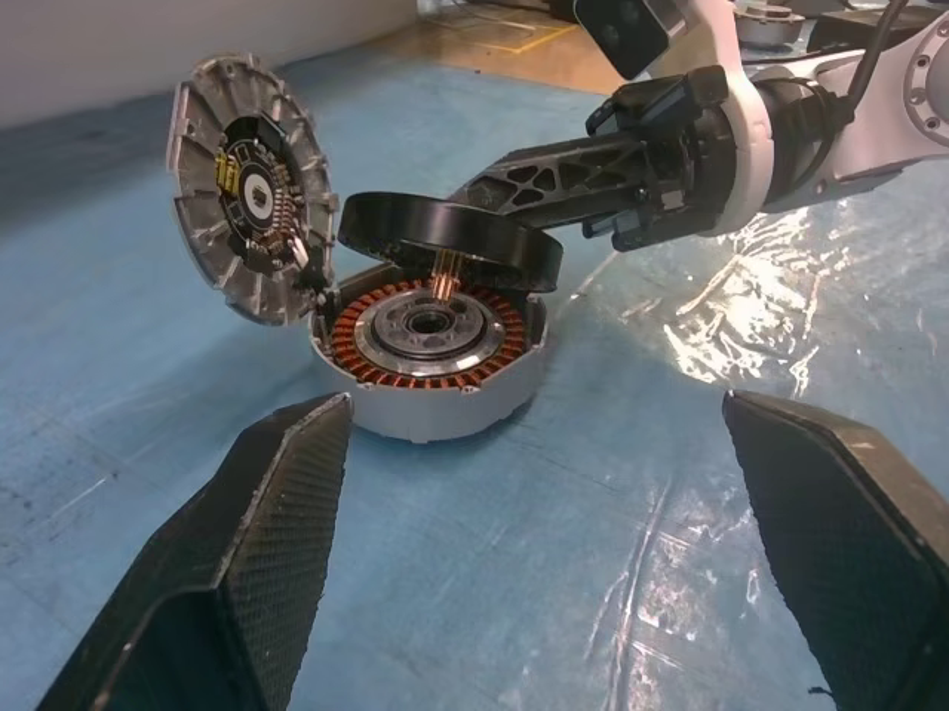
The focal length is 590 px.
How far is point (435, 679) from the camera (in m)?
0.152
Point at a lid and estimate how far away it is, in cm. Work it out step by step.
Pixel: (255, 203)
Edges: (216, 56), (287, 321)
Size in the image = √((287 - 216)² + (321 - 56)²) = 274 px
True size ≈ 8.8 cm
Depth = focal length · true size / size in the image = 590 · 8.8 / 274 = 18.9 cm
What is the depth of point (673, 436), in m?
0.219
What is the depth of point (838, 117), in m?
0.211
